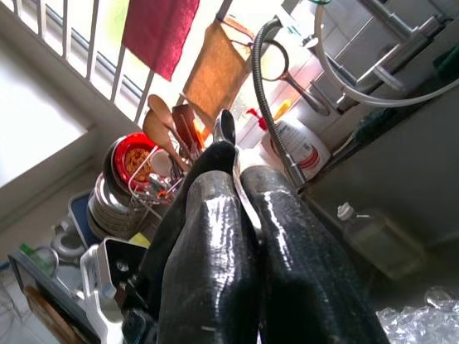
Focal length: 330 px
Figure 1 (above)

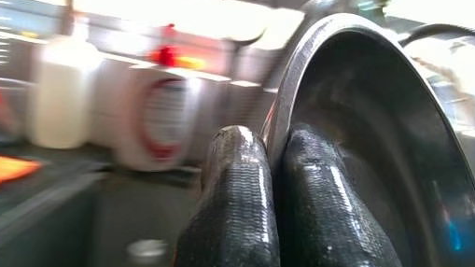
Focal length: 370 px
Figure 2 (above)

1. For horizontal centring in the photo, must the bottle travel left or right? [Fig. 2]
right
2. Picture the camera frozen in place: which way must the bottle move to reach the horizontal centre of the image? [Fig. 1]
left
